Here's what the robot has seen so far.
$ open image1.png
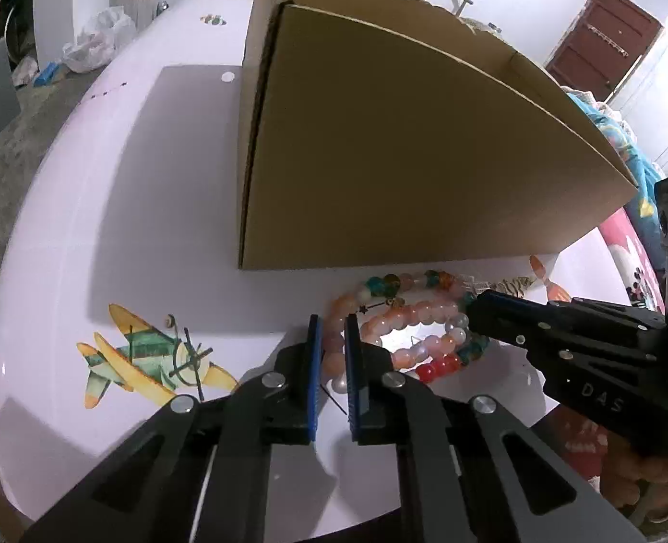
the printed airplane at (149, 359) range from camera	99 mm
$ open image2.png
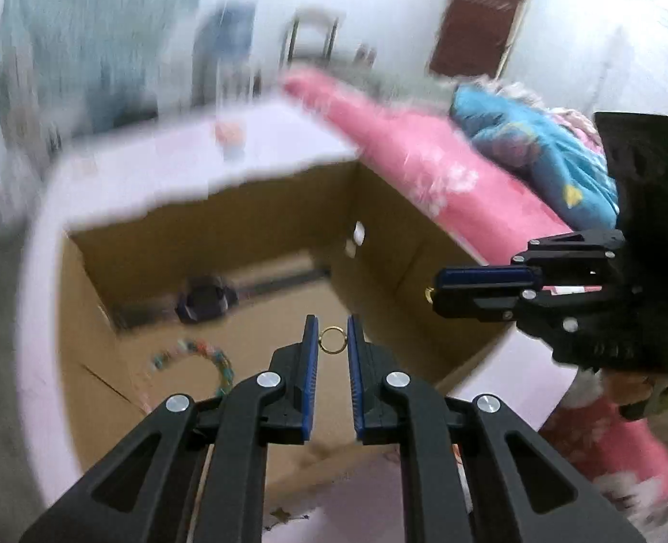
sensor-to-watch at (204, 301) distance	255 mm
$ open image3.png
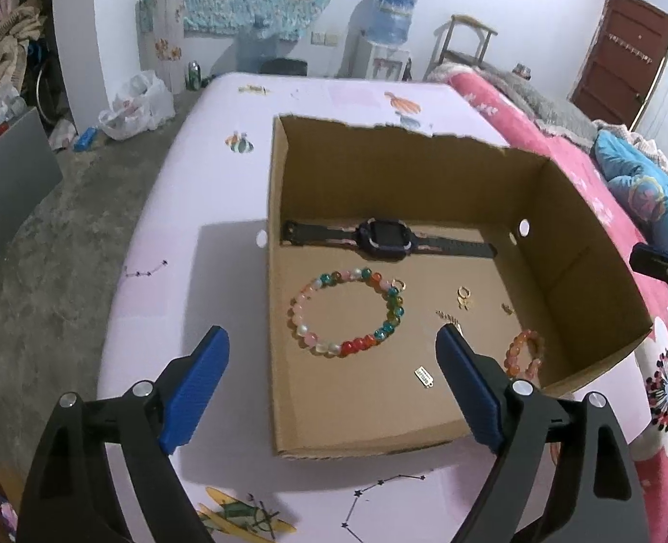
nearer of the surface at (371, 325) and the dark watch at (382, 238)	the surface at (371, 325)
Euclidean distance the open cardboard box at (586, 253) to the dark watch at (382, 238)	212 mm
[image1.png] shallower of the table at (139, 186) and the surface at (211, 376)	the surface at (211, 376)
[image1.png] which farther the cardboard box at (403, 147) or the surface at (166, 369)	the surface at (166, 369)
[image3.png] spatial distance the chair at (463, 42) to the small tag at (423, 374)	2239 mm
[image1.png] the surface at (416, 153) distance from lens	83 mm
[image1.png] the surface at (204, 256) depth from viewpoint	127 mm
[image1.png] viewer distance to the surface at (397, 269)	158 mm
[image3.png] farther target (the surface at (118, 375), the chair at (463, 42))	the chair at (463, 42)
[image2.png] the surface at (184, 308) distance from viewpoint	247 mm
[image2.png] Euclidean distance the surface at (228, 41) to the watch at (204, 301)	1680 mm
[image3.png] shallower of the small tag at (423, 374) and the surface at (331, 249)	the small tag at (423, 374)
